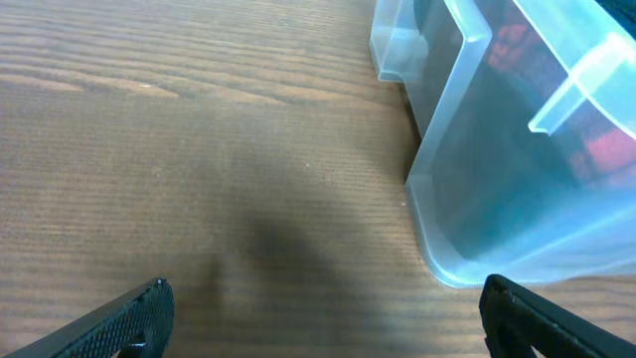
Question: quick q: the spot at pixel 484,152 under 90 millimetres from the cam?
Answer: No

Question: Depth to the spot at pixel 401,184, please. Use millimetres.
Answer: 211 millimetres or so.

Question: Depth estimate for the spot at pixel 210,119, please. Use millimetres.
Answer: 220 millimetres or so.

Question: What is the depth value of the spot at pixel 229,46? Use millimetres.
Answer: Around 269 millimetres.

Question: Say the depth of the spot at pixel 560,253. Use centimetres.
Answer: That's 12.5 centimetres.

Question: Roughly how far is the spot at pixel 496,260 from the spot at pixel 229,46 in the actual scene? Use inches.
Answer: Roughly 9.8 inches.

